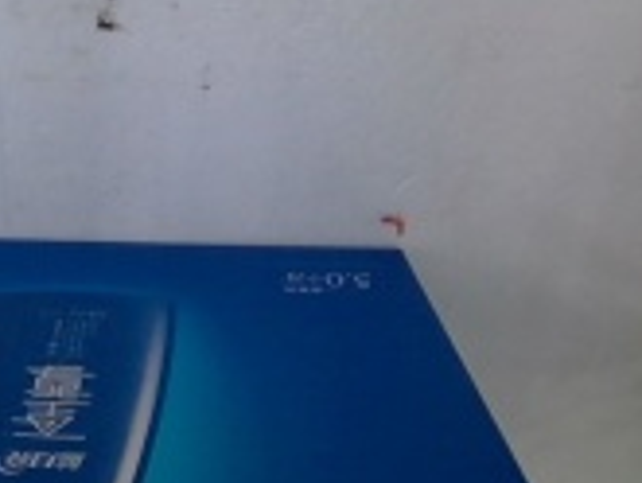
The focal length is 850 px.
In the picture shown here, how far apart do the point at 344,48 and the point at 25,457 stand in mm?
180

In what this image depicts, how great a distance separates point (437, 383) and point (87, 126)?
6.00 inches

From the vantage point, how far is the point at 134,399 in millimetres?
236

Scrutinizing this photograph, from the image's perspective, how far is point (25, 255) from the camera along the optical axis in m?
0.308

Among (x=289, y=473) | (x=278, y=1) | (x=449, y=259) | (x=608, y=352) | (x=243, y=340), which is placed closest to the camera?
(x=289, y=473)

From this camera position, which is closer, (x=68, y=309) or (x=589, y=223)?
(x=68, y=309)

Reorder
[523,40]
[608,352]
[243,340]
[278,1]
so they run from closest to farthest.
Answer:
[243,340] < [278,1] < [523,40] < [608,352]

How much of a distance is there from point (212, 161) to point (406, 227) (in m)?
0.083

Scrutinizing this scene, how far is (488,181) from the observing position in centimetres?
34.2

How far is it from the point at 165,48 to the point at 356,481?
0.163 meters

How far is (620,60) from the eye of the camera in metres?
0.330

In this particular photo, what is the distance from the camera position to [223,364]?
0.258m

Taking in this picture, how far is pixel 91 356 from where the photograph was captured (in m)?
0.253

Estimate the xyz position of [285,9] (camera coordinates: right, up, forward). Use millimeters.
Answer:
(-13, 83, 299)

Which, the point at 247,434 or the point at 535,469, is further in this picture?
the point at 535,469

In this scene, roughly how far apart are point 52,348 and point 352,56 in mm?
149

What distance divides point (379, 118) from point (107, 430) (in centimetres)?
15.9

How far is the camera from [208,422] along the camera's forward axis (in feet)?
0.760

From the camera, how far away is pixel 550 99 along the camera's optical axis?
1.090 feet

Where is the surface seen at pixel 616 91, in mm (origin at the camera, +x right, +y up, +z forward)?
(110, 57, 335)

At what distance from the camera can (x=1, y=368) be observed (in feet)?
0.794

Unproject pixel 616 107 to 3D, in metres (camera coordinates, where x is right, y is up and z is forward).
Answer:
(0.111, 0.052, 0.338)
